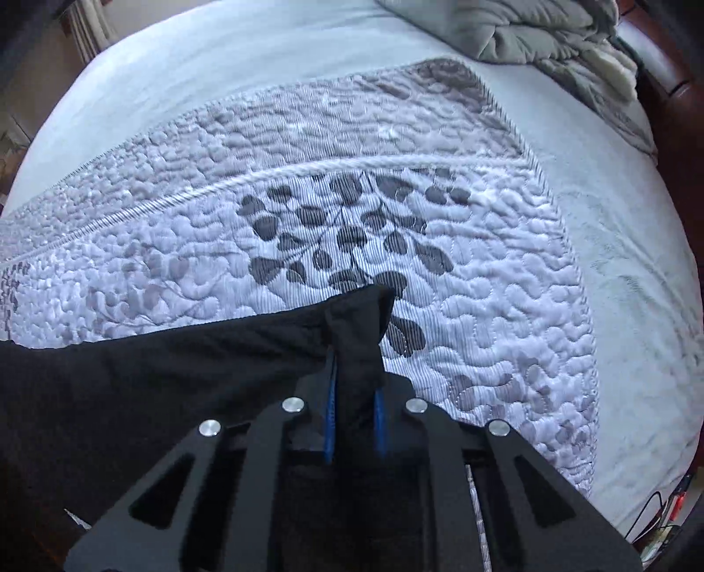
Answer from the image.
### The spot at pixel (394, 399) closer than 0.04 meters to the lens?
Options: Yes | No
No

### For this image, determine the depth of the spot at pixel (382, 251).
Options: 0.360 meters | 0.183 meters | 0.708 meters
0.183 meters

### Need depth of the spot at pixel (357, 107) from the camera.
Options: 0.233 meters | 0.152 meters | 0.358 meters
0.233 meters

### How far would I have to move to get from the spot at pixel (236, 293) to the spot at pixel (357, 107) in a straight line?
Options: 0.218 meters | 0.462 meters
0.218 meters

### How far away does the spot at pixel (236, 293) sit from the point where this was shot?
Options: 0.277 meters | 0.175 meters
0.175 meters

